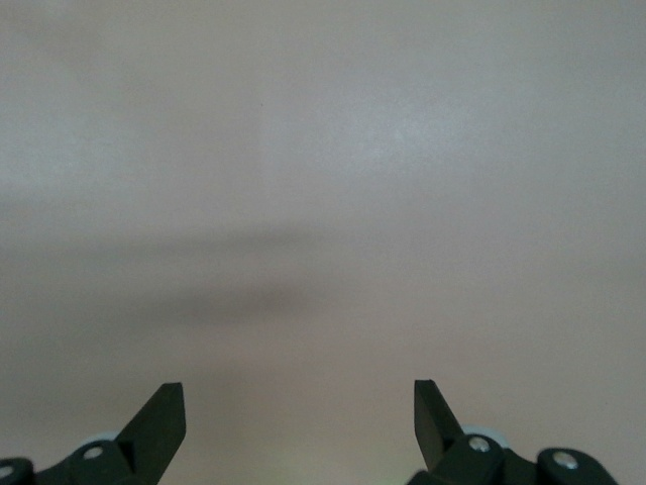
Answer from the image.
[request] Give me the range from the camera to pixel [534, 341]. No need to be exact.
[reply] 62 cm
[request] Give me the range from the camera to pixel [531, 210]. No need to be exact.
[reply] 59 cm
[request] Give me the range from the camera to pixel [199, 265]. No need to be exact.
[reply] 61 cm
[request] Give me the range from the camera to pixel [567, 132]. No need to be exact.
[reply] 56 cm
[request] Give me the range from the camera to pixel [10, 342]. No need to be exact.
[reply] 63 cm
